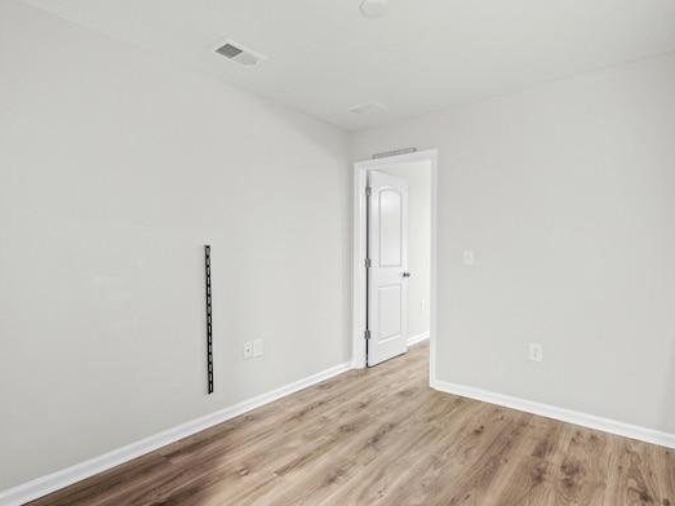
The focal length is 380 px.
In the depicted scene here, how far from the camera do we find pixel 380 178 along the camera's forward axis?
3939mm

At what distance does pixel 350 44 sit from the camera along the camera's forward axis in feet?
7.25

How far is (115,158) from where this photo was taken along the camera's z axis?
213cm

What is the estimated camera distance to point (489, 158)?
3.01m

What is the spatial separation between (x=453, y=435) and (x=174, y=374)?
6.01ft

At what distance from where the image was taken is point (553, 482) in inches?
79.6

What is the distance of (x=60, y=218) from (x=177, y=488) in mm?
1498

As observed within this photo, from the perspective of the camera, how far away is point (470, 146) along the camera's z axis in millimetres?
3100

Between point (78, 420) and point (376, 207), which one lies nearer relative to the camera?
point (78, 420)

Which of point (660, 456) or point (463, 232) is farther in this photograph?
point (463, 232)

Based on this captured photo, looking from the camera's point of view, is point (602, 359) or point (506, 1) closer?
point (506, 1)

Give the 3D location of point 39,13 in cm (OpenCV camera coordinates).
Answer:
(-149, -119, 184)

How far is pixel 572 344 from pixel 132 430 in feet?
9.43

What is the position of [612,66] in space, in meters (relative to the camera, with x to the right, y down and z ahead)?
(1.76, -1.20, 2.49)

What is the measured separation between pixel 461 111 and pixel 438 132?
0.79 ft

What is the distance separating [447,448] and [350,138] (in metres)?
2.82

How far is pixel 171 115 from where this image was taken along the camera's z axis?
2.38 meters

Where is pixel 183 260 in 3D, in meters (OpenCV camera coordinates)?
(-1.00, 0.04, 2.46)

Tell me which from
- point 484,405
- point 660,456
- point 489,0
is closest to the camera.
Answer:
point 489,0

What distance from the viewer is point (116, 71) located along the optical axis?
2.12 meters

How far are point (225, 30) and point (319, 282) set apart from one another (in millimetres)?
2127

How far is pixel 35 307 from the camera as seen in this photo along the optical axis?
1.85 meters

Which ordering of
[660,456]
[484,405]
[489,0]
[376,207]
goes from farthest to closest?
[376,207], [484,405], [660,456], [489,0]
